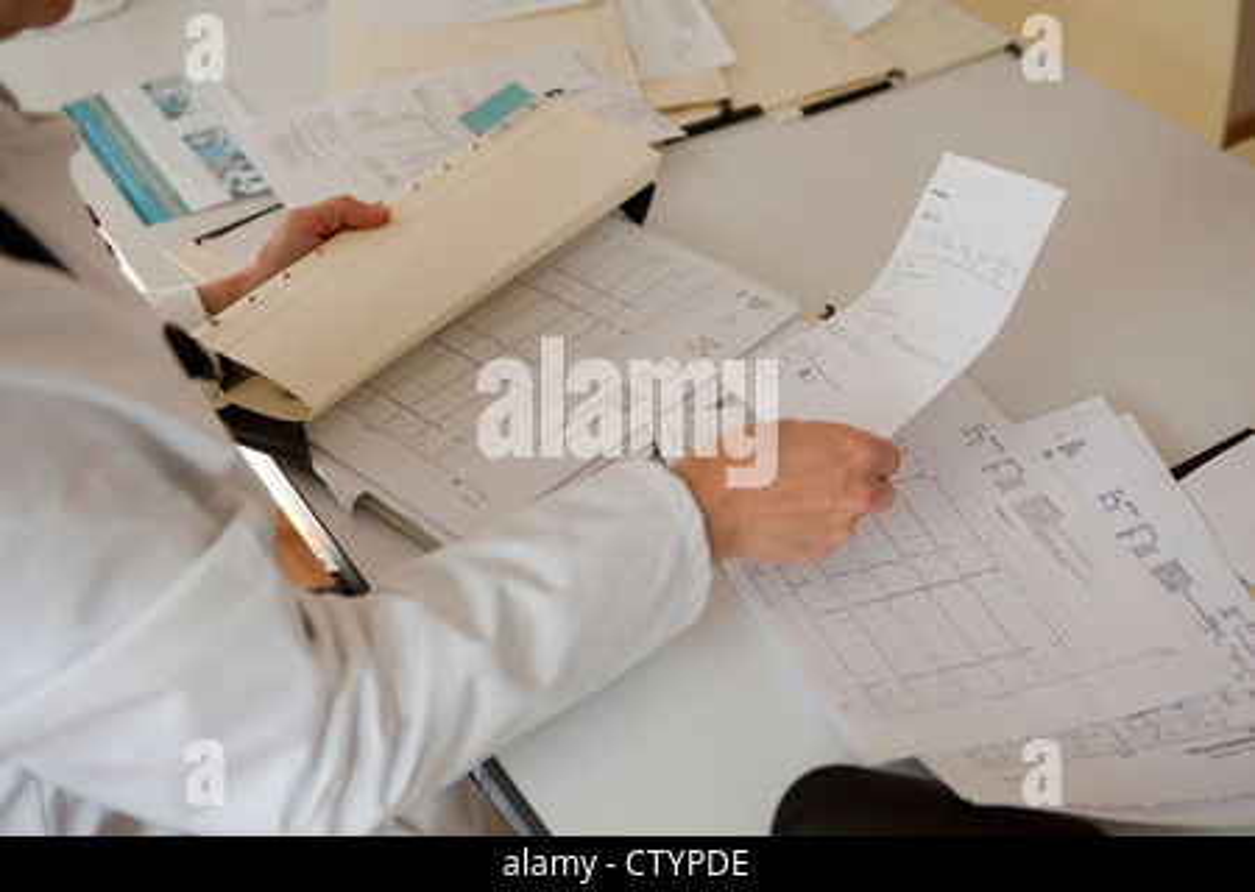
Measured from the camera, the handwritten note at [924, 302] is 32.9 inches away.
